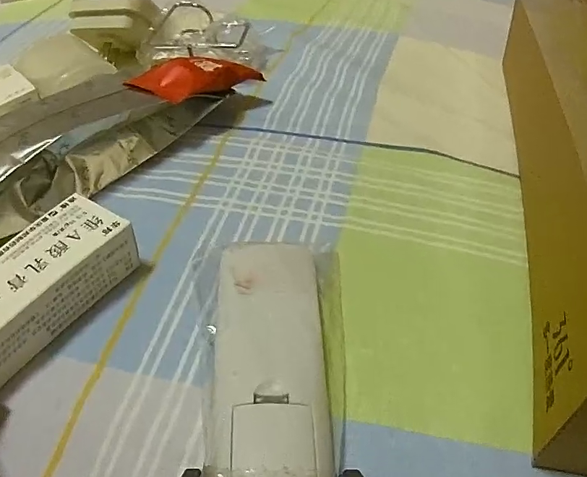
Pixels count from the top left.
So how far away from us is the spot at (202, 251) in this picture? 23.3 centimeters
How far from the camera would you say the spot at (546, 11) is? 24.5 centimeters
Tell me how far into the scene the spot at (476, 397) sits, measured from the camera. 18.3 centimeters
How far does the spot at (188, 134) lie from the point of view of this shot? 30.2 centimeters
Please identify which of the spot at (251, 178) and the spot at (387, 27) is nearest the camera. the spot at (251, 178)
Find the depth of the spot at (338, 318). 20.6 centimeters
